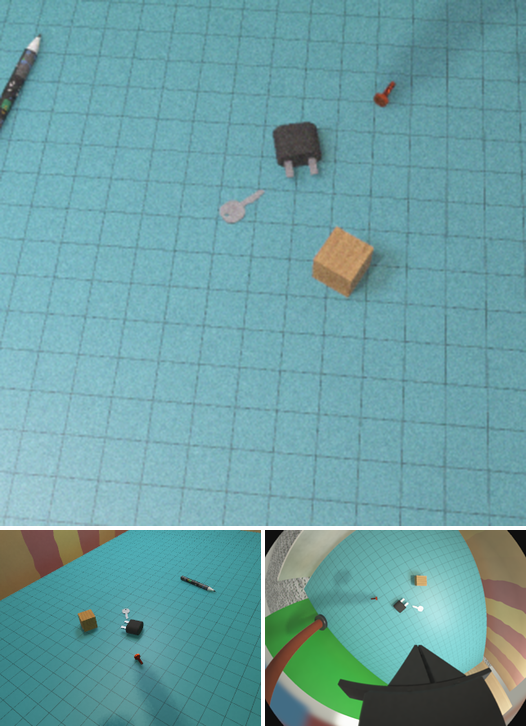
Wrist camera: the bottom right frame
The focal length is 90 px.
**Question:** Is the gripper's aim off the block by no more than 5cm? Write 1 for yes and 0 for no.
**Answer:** 0

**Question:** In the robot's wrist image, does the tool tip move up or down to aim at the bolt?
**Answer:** up

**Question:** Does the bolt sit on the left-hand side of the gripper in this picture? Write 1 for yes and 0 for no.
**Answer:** 1

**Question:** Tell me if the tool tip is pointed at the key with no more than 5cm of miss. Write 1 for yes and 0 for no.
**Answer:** 0

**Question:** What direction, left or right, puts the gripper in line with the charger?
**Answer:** left

